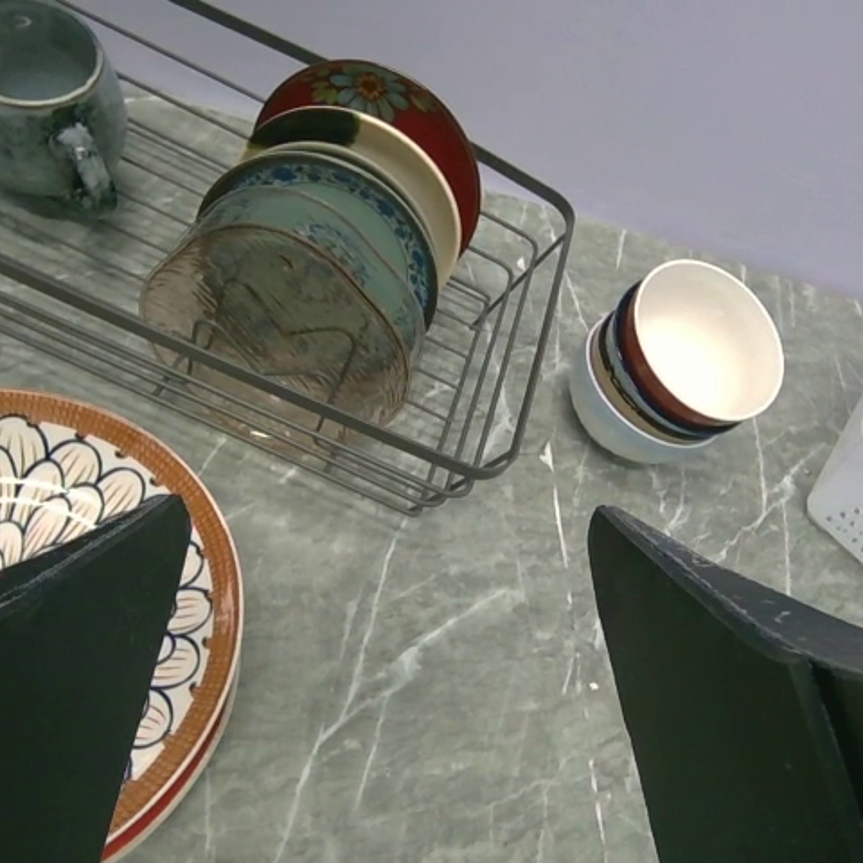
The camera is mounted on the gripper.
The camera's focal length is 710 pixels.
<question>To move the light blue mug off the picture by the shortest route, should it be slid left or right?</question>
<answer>Left</answer>
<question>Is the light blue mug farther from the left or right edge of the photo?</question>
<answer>Right</answer>
